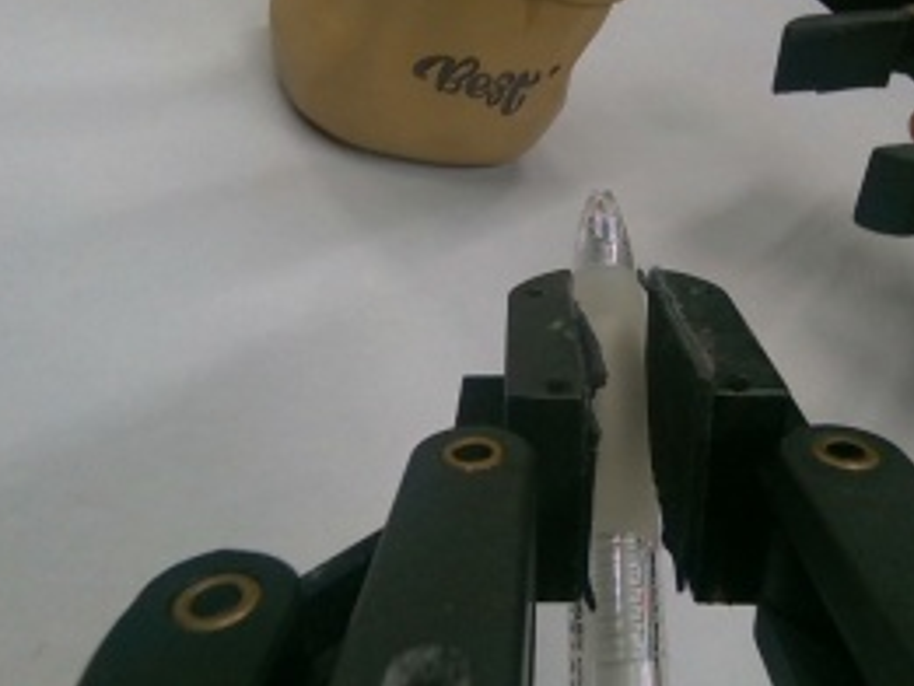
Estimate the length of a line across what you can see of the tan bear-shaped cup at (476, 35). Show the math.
True span ≈ 8.1 cm
Endpoints: (274, 35), (593, 35)
Span in pixels = 593 - 274 = 319 px
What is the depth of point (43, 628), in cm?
10.6
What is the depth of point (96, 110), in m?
0.170
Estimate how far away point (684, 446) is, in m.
0.080
